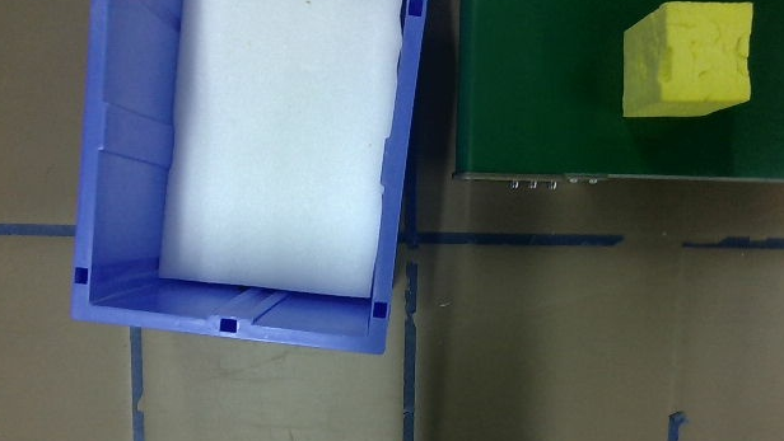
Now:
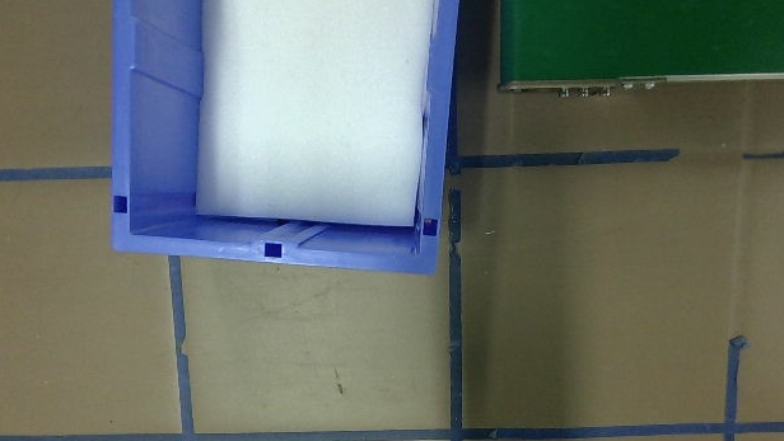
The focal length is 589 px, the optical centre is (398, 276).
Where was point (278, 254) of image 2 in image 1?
[232, 330]
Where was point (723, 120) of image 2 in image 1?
[665, 209]
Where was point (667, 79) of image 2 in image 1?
[609, 177]
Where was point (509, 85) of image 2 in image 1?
[462, 176]
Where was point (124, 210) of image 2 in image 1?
[84, 281]
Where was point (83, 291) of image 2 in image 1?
[42, 345]
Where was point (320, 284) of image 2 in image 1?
[278, 347]
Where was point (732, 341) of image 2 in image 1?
[672, 416]
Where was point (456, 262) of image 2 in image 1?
[411, 331]
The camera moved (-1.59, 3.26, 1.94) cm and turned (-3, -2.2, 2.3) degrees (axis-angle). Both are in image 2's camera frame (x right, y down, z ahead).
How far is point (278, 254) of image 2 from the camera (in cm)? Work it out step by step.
Same point in image 1: (232, 330)
Lens distortion: small
With the camera's turn undone = (232, 330) rotated by (3, 2.2, -2.3) degrees = (258, 305)
Disparity in y = 305 - 254 = 51 px
Pixels from centre = 305 - 276 = 29 px
Depth = (focal length * move down - pixels from centre * move ahead) / disparity = (589 * 3.26 - 29 * 1.94) / 51 = (1920.14 - 56.26) / 51 = 1863.88 / 51 = 36.5 cm
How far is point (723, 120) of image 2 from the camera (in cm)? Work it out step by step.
Same point in image 1: (665, 209)
Lens distortion: small
With the camera's turn undone = (665, 209) rotated by (3, 2.2, -2.3) degrees = (691, 165)
Disparity in y = 165 - 120 = 45 px
Pixels from centre = 165 - 276 = -111 px
Depth = (focal length * move down - pixels from centre * move ahead) / disparity = (589 * 3.26 - (-111) * 1.94) / 45 = (1920.14 - (-215.34)) / 45 = 2135.48 / 45 = 47.5 cm
